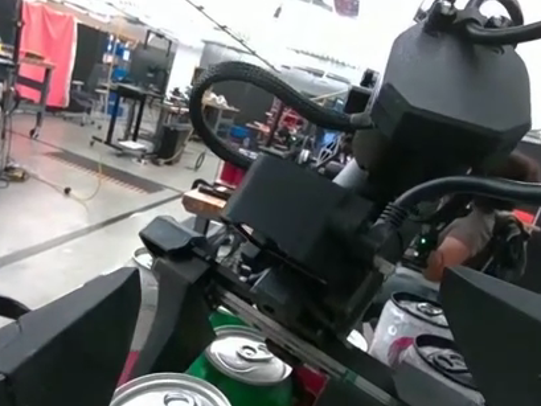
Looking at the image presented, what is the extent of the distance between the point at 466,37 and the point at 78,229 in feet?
11.35

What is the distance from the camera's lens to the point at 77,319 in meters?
0.07

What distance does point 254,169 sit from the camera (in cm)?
17.8

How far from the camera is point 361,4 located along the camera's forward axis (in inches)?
205.80

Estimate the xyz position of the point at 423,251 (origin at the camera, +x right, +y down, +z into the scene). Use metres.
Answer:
(0.635, 0.204, 1.796)

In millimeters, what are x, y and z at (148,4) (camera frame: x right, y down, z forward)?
(-1588, -2583, 5557)

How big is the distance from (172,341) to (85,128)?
6544 mm

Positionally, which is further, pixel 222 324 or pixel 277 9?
pixel 277 9

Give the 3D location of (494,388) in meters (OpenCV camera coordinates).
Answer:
(0.046, 0.038, 0.088)

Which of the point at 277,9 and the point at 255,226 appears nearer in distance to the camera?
the point at 255,226

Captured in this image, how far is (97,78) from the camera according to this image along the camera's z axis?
19.290 ft

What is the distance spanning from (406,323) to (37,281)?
2571 millimetres

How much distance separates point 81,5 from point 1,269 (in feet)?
14.30

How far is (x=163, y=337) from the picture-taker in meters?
0.20

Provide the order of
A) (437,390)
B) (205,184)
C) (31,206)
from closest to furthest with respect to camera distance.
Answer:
1. (437,390)
2. (205,184)
3. (31,206)

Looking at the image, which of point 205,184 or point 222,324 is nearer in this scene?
point 222,324

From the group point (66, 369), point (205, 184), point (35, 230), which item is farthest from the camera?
point (35, 230)

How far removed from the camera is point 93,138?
19.545ft

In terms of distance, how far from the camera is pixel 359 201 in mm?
161

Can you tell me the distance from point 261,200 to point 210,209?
5.377ft

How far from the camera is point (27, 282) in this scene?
2352mm

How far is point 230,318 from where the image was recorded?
29.4 centimetres

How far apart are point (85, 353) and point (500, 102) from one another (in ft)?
0.57
